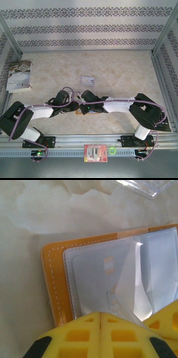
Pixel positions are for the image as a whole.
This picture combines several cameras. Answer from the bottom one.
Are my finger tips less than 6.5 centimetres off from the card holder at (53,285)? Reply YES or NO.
YES
